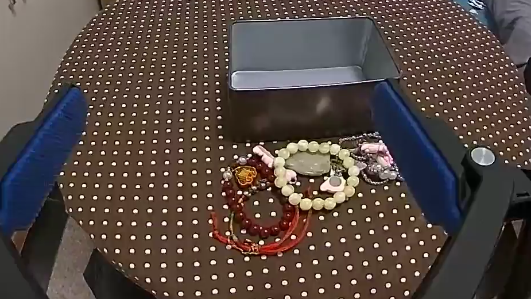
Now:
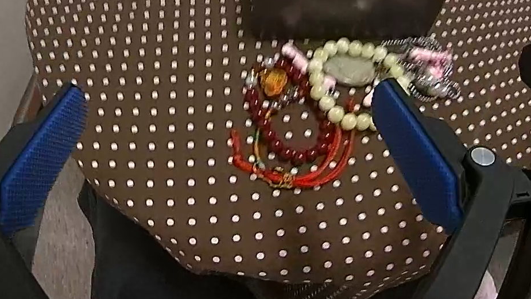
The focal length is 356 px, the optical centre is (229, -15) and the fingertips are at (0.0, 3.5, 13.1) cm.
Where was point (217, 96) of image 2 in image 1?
[200, 187]
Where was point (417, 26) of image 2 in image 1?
[370, 124]
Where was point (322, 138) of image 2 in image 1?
[285, 217]
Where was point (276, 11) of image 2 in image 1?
[247, 121]
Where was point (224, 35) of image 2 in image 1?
[207, 139]
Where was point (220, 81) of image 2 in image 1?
[203, 175]
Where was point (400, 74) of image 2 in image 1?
[352, 164]
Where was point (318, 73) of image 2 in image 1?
[281, 168]
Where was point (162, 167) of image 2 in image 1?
[157, 239]
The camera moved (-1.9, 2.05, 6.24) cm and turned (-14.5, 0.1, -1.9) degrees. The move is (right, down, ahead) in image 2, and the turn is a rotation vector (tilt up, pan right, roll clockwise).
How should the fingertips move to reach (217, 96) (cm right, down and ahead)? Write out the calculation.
Same point in image 1: (200, 187)
Lens distortion: too large to triangulate
Estimated depth: about 21.7 cm
Right of the camera: about -0.8 cm
Down from the camera: about 7.0 cm
From the fingertips = (right, down, depth) - fingertips = (-0.8, 7.0, 21.7) - (0.0, 3.5, 13.1) = (-0.8, 3.5, 8.6) cm
Would the fingertips close on that exact spot? no
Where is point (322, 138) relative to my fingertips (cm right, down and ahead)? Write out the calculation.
Same point in image 1: (285, 217)
Lens distortion: large, but it mostly cancels out here
Corrected for the turn = (285, 217) rotated by (14.5, -0.1, 1.9) degrees = (272, 106)
Disparity in x = 272 - 322 = -50 px
Pixels from centre = 272 - 229 = 43 px
Depth = (focal length * move right - pixels from centre * move ahead) / disparity = (356 * (-1.9) - 43 * 6.24) / (-50) = (-676.4 - 268.32) / (-50) = -944.72 / (-50) = 18.9 cm
Right of the camera: about 5.5 cm
Down from the camera: about 8.9 cm
From the fingertips = (right, down, depth) - fingertips = (5.5, 8.9, 18.9) - (0.0, 3.5, 13.1) = (5.5, 5.4, 5.8) cm
Would the fingertips close on that exact spot? no
